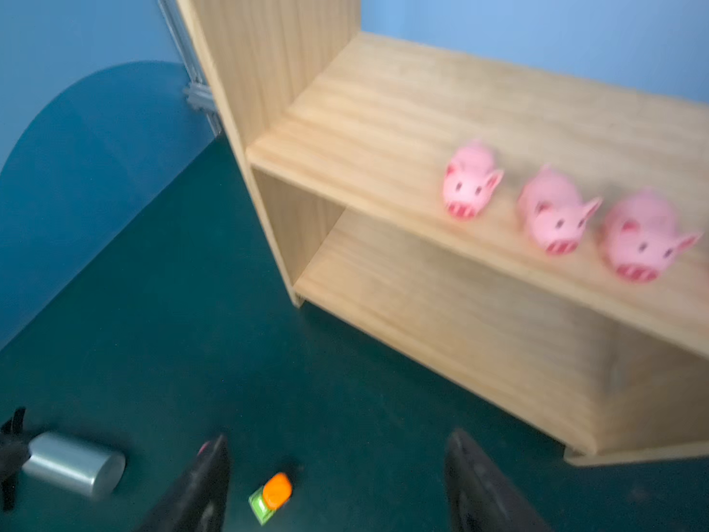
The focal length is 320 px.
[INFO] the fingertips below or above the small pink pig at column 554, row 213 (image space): below
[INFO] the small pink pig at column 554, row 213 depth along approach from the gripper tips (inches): 4
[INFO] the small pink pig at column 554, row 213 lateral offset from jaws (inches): 5 right
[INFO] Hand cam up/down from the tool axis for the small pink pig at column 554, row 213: up
